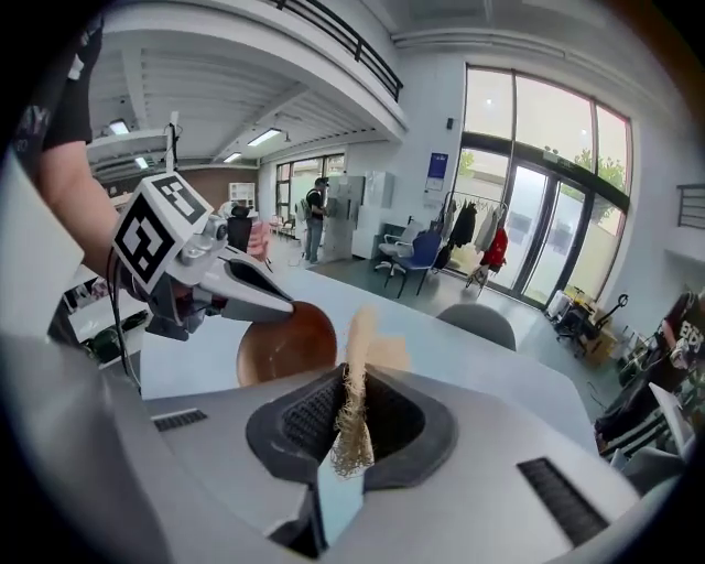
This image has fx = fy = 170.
<question>quick q: the spot at pixel (412, 226) farther from cam than the grey chair at (478, 318)?</question>
<answer>yes</answer>
<question>quick q: the sponge at (355, 424) farther from cam than the spot at pixel (315, 145)?</question>
<answer>no</answer>
<question>quick q: the spot at pixel (271, 286) farther from cam than the spot at pixel (230, 169)?</question>
<answer>no</answer>
<question>quick q: the spot at pixel (282, 232) farther from cam than the spot at pixel (485, 357)?</question>
<answer>yes</answer>
